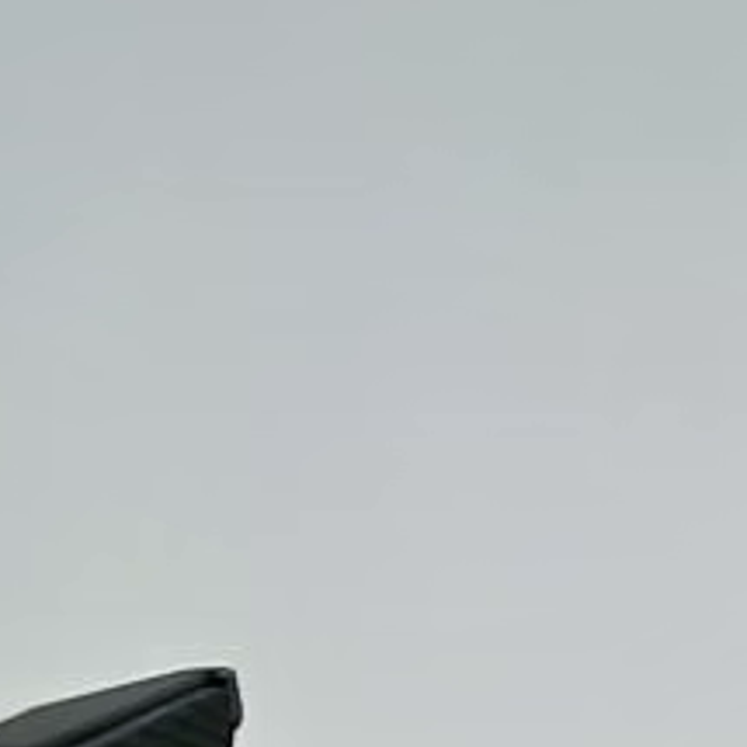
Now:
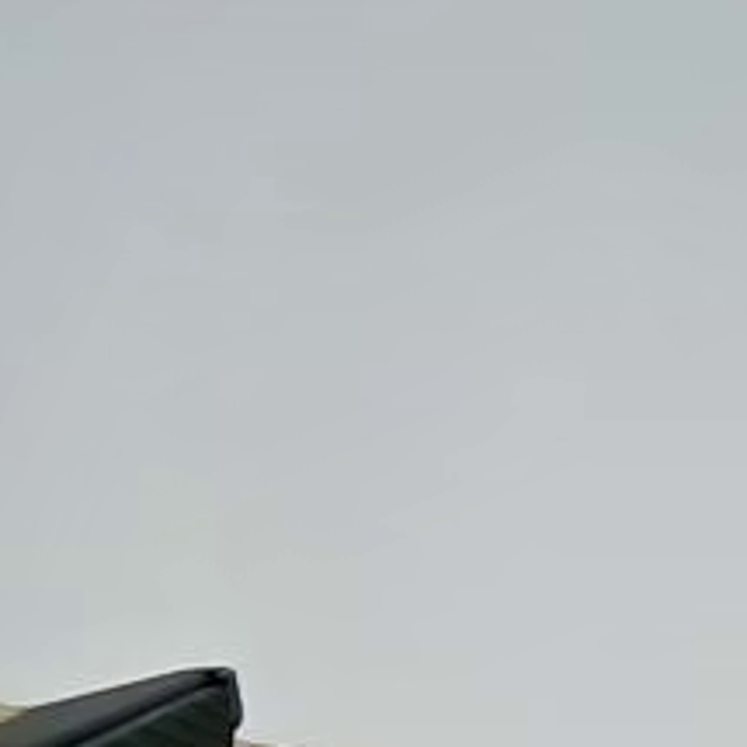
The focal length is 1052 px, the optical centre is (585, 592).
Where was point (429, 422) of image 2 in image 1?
[313, 464]
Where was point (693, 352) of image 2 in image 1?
[571, 379]
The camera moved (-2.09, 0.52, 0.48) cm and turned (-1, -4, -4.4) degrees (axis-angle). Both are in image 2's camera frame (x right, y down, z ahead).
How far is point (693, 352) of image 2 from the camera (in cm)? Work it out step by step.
Match in image 1: (571, 379)
Lens distortion: small
Without the rotation = (571, 379) rotated by (1, 4, 4.4) degrees = (662, 362)
Parallax in x = 662 - 693 = -31 px
Pixels from centre = 662 - 585 = 77 px
Depth = (focal length * move right - pixels from centre * move ahead) / parallax = (1052 * (-2.09) - 77 * 0.48) / (-31) = (-2198.68 - 36.96) / (-31) = -2235.64 / (-31) = 72.1 cm
